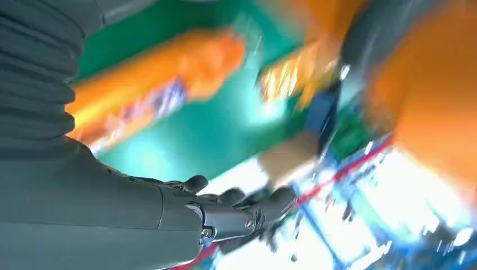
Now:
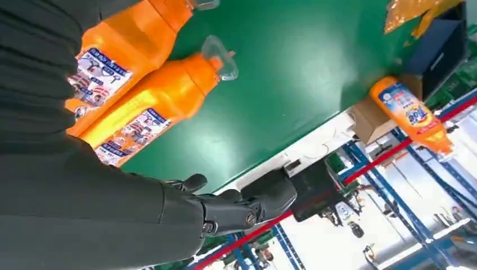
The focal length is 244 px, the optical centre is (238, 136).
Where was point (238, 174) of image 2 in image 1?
hidden
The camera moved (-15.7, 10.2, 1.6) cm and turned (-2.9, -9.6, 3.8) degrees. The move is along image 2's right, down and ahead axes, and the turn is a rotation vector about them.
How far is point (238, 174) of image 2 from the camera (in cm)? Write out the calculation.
Same point in image 1: hidden, so can't triangulate
Depth ≈ 75.4 cm
